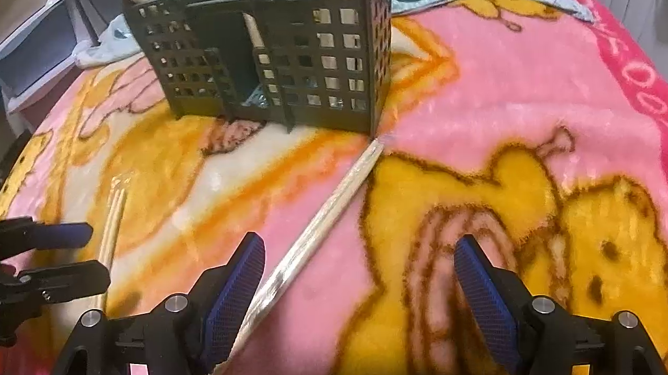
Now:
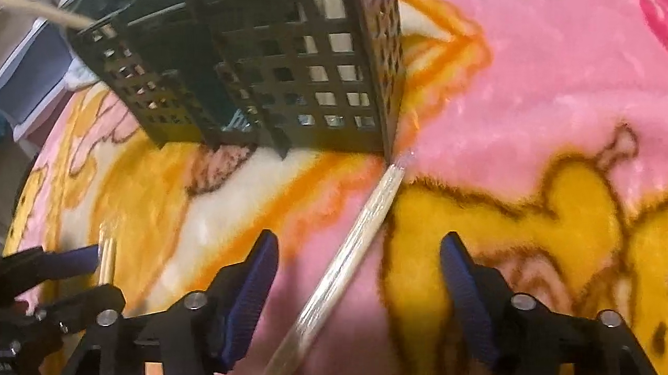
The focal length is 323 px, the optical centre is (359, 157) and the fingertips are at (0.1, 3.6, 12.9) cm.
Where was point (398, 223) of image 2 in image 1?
[377, 180]
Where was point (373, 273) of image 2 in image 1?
[355, 214]
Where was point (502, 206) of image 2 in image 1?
[457, 175]
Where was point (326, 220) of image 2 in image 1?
[321, 176]
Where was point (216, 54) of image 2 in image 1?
[255, 40]
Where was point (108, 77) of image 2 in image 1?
[149, 49]
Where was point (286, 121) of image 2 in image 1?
[297, 100]
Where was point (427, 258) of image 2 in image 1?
[399, 206]
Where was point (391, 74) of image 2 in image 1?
[381, 76]
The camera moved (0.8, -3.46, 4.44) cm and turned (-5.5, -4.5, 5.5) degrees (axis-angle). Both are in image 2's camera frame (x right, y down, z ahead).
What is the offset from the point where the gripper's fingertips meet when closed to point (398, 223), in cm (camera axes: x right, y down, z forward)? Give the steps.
In image 1: (377, 180)
Lens distortion: small
With the camera's turn undone = (377, 180) rotated by (5.5, 4.5, -5.5) degrees = (403, 146)
Parallax in y = 146 - 223 = -77 px
Pixels from centre = 146 - 157 = -11 px
Depth = (focal length · move down - pixels from centre · move ahead) / parallax = (323 · (-3.46) - (-11) · 4.44) / (-77) = (-1117.58 - (-48.84)) / (-77) = -1068.74 / (-77) = 13.9 cm
Right of the camera = (x - centre x) · depth / focal length = (398 - 359) · 13.9 / 323 = 1.7 cm
Down from the camera = (y - centre y) · depth / focal length = (223 - 157) · 13.9 / 323 = 2.8 cm
From the fingertips = (right, down, depth) - fingertips = (1.7, 2.8, 13.9) - (0.1, 3.6, 12.9) = (1.6, -0.8, 1.0) cm
Between the fingers? maybe
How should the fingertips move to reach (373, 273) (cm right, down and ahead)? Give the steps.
In image 1: (355, 214)
Lens distortion: small
With the camera's turn undone = (355, 214) rotated by (5.5, 4.5, -5.5) degrees = (384, 182)
Parallax in y = 182 - 273 = -91 px
Pixels from centre = 182 - 157 = 25 px
Depth = (focal length · move down - pixels from centre · move ahead) / parallax = (323 · (-3.46) - 25 · 4.44) / (-91) = (-1117.58 - 111) / (-91) = -1228.58 / (-91) = 13.5 cm
Right of the camera ≈ 0.6 cm
Down from the camera ≈ 5.1 cm
From the fingertips = (right, down, depth) - fingertips = (0.6, 5.1, 13.5) - (0.1, 3.6, 12.9) = (0.5, 1.5, 0.6) cm
Between the fingers? maybe
